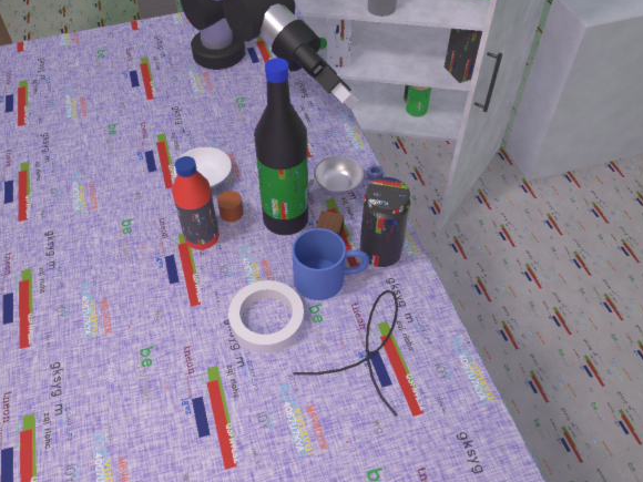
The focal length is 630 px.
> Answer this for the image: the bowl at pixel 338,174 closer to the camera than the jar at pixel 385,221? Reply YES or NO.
NO
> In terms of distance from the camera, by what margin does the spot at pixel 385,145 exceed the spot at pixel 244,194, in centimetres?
The spot at pixel 385,145 is 115.4 cm farther back.
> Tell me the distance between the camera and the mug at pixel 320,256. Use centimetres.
About 97.4 cm.
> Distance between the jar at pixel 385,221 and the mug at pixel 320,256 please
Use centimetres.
I get 13.8 cm.
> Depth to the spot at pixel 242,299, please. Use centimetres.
The spot at pixel 242,299 sits about 90.9 cm away.
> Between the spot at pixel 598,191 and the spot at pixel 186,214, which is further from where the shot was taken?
It's the spot at pixel 598,191.
